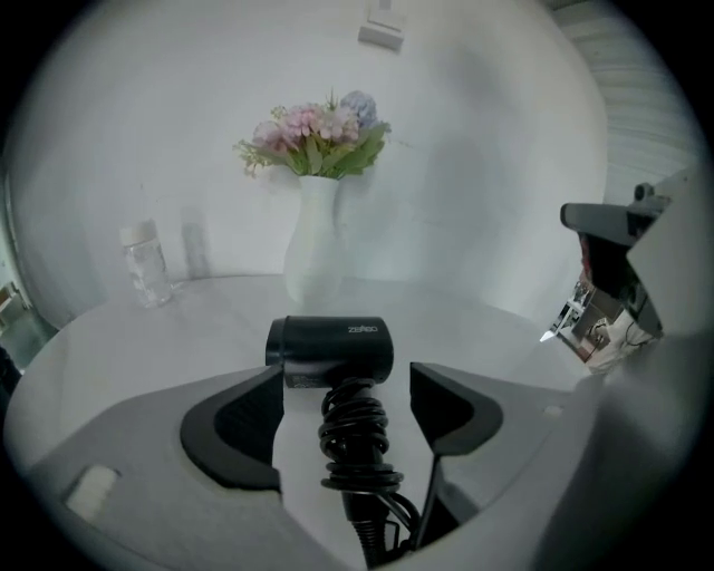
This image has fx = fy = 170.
Question: Estimate how far from the lens the spot at pixel <299, 355> is. In inches, please.
Answer: Somewhere near 5.5 inches.

Question: For the log: distance between the spot at pixel <238, 199> and the spot at pixel <299, 355> in inches?
Answer: About 13.2 inches, straight-line.

Question: Checking: how far is the spot at pixel <326, 145> from my camera right now in inches?
Answer: 6.3 inches from the camera.

Question: Camera-to-spot at pixel <366, 337> range in inches?
Answer: Roughly 6.1 inches from the viewpoint.

Question: nearer the camera? the spot at pixel <476, 367> or the spot at pixel <482, 291>
Answer: It looks like the spot at pixel <476, 367> is nearer.

Question: From the spot at pixel <366, 337>, how far is the spot at pixel <476, 367> in inches?
Answer: Close to 8.7 inches.

Question: Estimate how far from the lens the spot at pixel <238, 199> is. In inches, please.
Answer: 11.0 inches.

